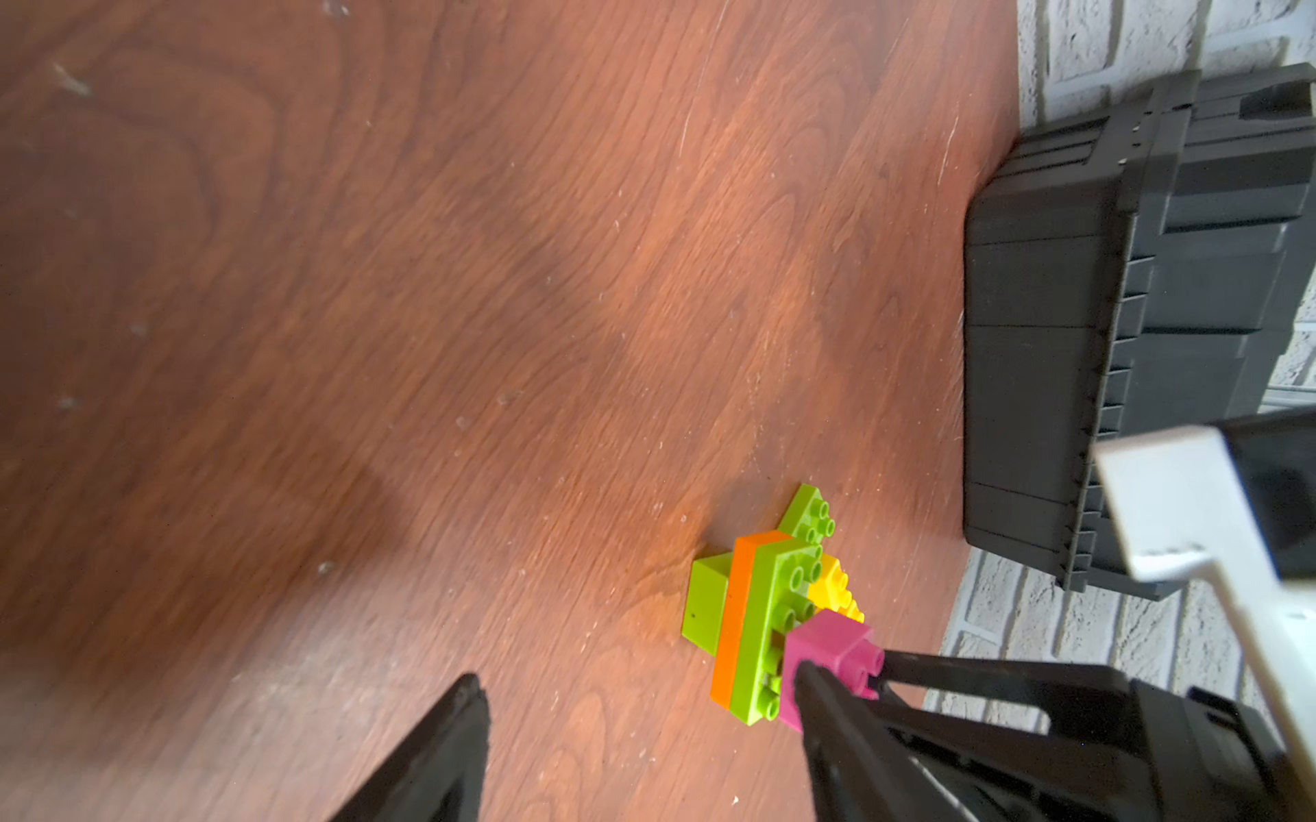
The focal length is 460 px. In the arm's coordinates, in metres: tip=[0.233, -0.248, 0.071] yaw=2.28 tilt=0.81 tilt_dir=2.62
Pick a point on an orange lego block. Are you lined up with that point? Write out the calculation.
Orange lego block: pixel (747, 546)
Where the gripper would land, going straight down: (506, 572)
Offset right in the picture ~ 0.089 m
Offset up in the picture ~ -0.014 m (as if seen from straight overhead; perspective puts the point's pixel above the landing spot)
Picture right, in the arm's axes = (cos(yaw), sin(yaw)) = (cos(2.28), sin(2.28)) = (-0.651, 0.759)
Picture up, in the arm's axes = (-sin(yaw), cos(yaw)) = (-0.759, -0.651)
Move = offset right * picture right + offset up * picture up = 0.089 * (-0.651, 0.759) + (-0.014) * (-0.759, -0.651) = (-0.047, 0.077) m
Goal = tip + move = (0.233, -0.248) + (-0.047, 0.077) = (0.186, -0.171) m
Length of the move = sqrt((-0.047)**2 + 0.077**2) = 0.090 m
Lined up (within 0.02 m)? 0.090 >= 0.02, so no
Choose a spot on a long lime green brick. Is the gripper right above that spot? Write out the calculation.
Long lime green brick: pixel (806, 520)
Where the gripper would land, going straight down: (506, 572)
Offset right in the picture ~ 0.161 m
Offset up in the picture ~ -0.030 m (as if seen from straight overhead; perspective puts the point's pixel above the landing spot)
Picture right, in the arm's axes = (cos(yaw), sin(yaw)) = (cos(2.28), sin(2.28)) = (-0.651, 0.759)
Picture up, in the arm's axes = (-sin(yaw), cos(yaw)) = (-0.759, -0.651)
Move = offset right * picture right + offset up * picture up = 0.161 * (-0.651, 0.759) + (-0.030) * (-0.759, -0.651) = (-0.082, 0.142) m
Goal = tip + move = (0.233, -0.248) + (-0.082, 0.142) = (0.151, -0.106) m
Length of the move = sqrt((-0.082)**2 + 0.142**2) = 0.164 m
Lined up (within 0.02 m)? 0.164 >= 0.02, so no
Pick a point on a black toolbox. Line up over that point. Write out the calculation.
Black toolbox: pixel (1140, 229)
Where the gripper would land, going straight down: (506, 572)
Offset right in the picture ~ 0.388 m
Offset up in the picture ~ 0.118 m
Picture right, in the arm's axes = (cos(yaw), sin(yaw)) = (cos(2.28), sin(2.28)) = (-0.651, 0.759)
Picture up, in the arm's axes = (-sin(yaw), cos(yaw)) = (-0.759, -0.651)
Move = offset right * picture right + offset up * picture up = 0.388 * (-0.651, 0.759) + 0.118 * (-0.759, -0.651) = (-0.342, 0.218) m
Goal = tip + move = (0.233, -0.248) + (-0.342, 0.218) = (-0.109, -0.030) m
Length of the move = sqrt((-0.342)**2 + 0.218**2) = 0.406 m
Lined up before the move (within 0.02 m)? 0.406 >= 0.02, so no
